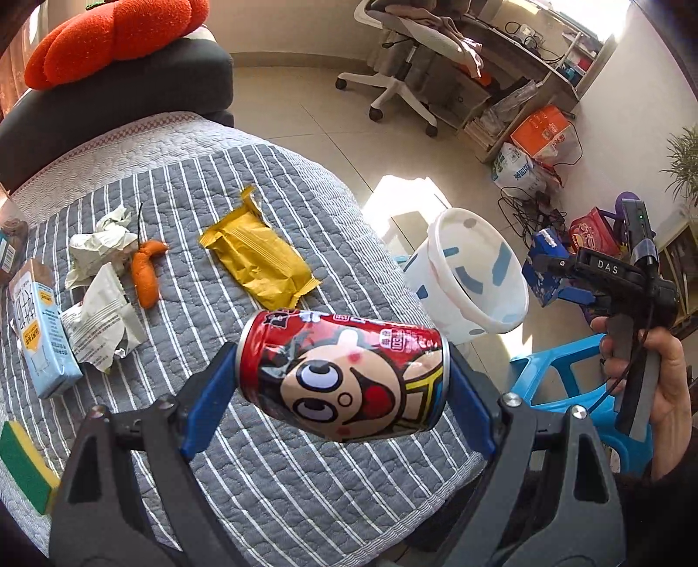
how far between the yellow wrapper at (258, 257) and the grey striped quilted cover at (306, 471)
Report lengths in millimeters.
200 millimetres

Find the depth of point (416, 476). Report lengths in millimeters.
201 millimetres

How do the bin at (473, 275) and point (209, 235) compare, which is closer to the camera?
Point (209, 235)

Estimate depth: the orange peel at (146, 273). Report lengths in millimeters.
201 millimetres

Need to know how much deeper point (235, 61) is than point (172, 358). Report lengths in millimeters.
802 millimetres

